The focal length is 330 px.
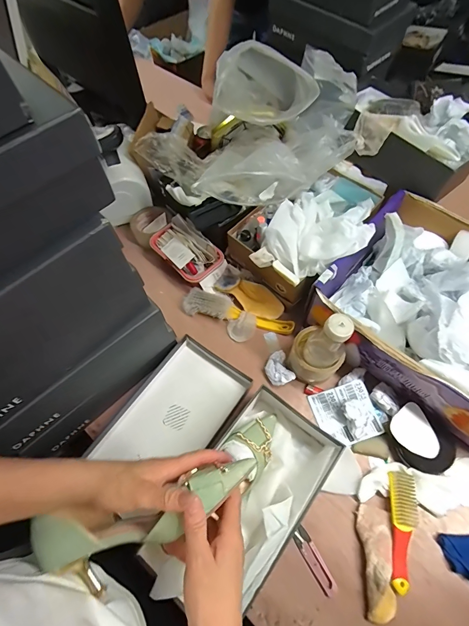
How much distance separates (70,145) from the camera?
10.34 inches

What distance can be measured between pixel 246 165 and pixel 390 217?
292 millimetres

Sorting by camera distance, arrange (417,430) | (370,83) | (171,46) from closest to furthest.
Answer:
(417,430), (370,83), (171,46)

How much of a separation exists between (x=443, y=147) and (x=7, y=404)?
0.821 metres

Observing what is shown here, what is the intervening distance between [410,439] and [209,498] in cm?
37.6

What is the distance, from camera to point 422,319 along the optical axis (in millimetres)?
571

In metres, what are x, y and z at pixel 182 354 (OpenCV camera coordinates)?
(-0.103, 0.081, 0.643)

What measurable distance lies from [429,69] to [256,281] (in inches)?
90.79

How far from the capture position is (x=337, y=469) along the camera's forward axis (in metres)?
0.551

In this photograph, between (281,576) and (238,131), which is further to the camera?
(238,131)

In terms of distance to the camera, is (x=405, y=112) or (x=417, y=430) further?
(x=405, y=112)

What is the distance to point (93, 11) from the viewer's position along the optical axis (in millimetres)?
640

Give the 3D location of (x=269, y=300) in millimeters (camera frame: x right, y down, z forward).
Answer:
(73, -27, 680)

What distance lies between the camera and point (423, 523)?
0.510 metres

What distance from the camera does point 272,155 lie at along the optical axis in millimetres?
624

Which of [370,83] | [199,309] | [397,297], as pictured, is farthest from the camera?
[370,83]

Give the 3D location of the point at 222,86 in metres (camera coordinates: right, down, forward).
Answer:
(-0.021, -0.389, 0.558)

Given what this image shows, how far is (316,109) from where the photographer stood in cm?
67.1

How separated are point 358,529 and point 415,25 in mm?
2782

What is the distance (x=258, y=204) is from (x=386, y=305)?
31.7 cm

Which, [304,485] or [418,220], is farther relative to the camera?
[418,220]

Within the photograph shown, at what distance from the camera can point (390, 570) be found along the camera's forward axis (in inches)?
18.21

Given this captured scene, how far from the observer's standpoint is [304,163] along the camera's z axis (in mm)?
670
